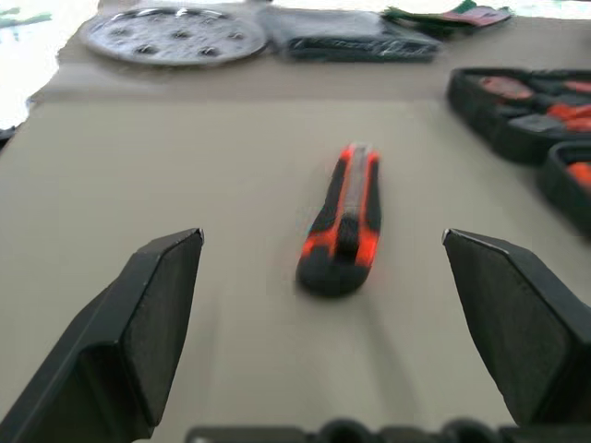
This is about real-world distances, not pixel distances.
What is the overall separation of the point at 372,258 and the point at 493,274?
4.28 inches

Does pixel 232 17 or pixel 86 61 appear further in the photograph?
pixel 232 17

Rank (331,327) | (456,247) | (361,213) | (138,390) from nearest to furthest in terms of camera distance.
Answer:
(138,390), (456,247), (331,327), (361,213)

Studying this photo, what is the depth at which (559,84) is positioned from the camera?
0.360m

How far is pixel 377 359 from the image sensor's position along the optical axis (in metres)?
0.156

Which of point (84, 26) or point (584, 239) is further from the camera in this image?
point (84, 26)

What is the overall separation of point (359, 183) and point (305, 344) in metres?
0.110

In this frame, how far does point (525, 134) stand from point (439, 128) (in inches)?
2.71

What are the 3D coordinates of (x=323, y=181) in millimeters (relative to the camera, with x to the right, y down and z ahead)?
(20, -29, 249)

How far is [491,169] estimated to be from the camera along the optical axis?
27.7 centimetres

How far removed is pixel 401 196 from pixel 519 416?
18.5 centimetres

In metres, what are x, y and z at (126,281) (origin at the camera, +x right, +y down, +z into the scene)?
(-0.032, 0.011, 0.068)

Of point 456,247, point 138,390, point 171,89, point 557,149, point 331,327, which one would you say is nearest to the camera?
point 138,390

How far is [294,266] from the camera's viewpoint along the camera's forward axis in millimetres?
191

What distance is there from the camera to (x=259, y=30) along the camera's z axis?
1.540 ft

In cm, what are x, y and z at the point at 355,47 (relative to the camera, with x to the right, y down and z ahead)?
(7.3, -21.5, 43.7)

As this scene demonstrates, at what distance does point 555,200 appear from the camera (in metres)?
0.242

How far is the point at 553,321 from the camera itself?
61 mm

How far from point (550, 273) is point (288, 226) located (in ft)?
0.503

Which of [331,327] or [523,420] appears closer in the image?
[523,420]

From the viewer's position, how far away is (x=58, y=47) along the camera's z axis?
0.408m

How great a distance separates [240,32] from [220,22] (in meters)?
0.047

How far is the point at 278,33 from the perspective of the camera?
0.456 m
